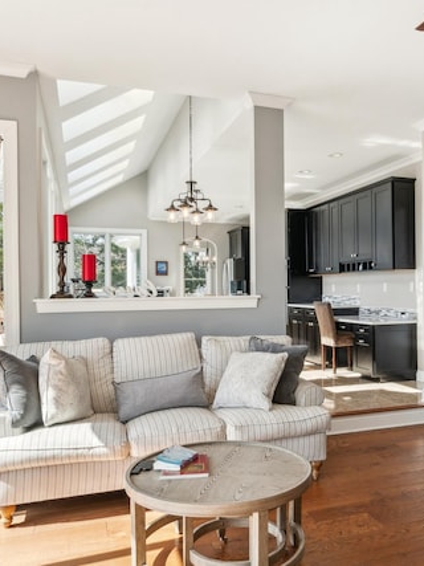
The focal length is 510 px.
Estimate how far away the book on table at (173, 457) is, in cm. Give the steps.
Opposite edges: (155, 456), (197, 456)
Actual span ≈ 18.0 cm
Apparent span = 197 − 155 = 42 px
Distance = focal length × actual span / apparent span = 510 × 18.0 / 42 = 218.6 cm
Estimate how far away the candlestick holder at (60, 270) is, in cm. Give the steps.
Opposite edges: (61, 242), (61, 298)
Actual span ≈ 38.7 cm
Apparent span = 298 − 242 = 56 px
Distance = focal length × actual span / apparent span = 510 × 38.7 / 56 = 352.4 cm
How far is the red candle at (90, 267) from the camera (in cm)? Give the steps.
Opposite edges: (89, 252), (89, 282)
Actual span ≈ 20.4 cm
Apparent span = 282 − 252 = 30 px
Distance = focal length × actual span / apparent span = 510 × 20.4 / 30 = 346.8 cm
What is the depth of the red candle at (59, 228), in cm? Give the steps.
Opposite edges: (60, 213), (60, 242)
Actual span ≈ 19.4 cm
Apparent span = 242 − 213 = 29 px
Distance = focal length × actual span / apparent span = 510 × 19.4 / 29 = 341.2 cm
